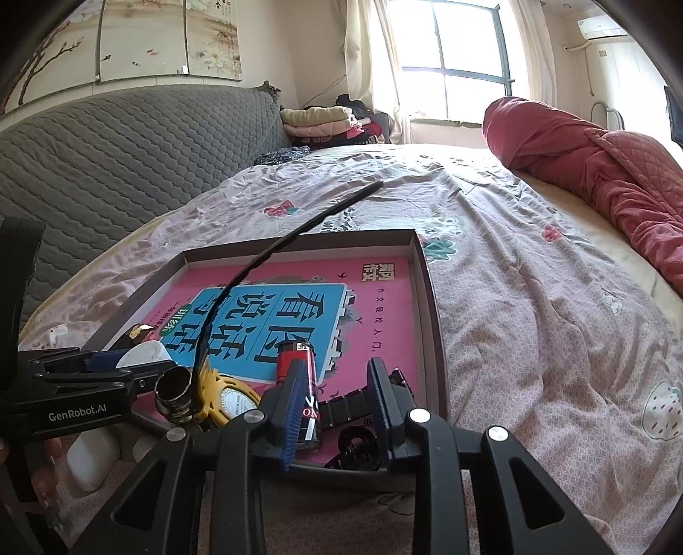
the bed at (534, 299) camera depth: 7 inches
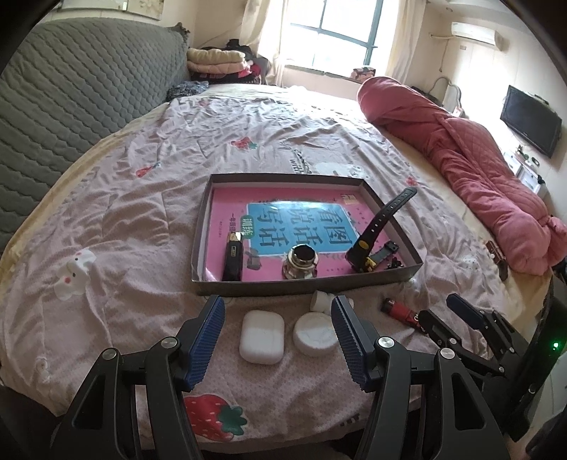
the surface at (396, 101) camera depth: 31 inches
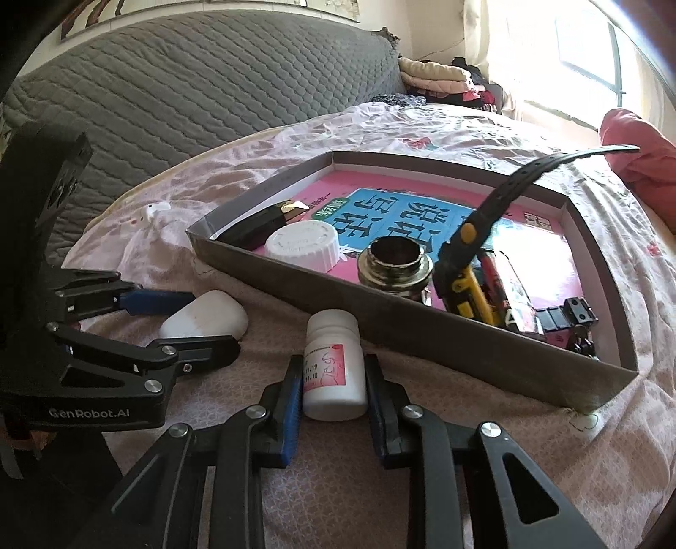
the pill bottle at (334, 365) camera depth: 4 inches
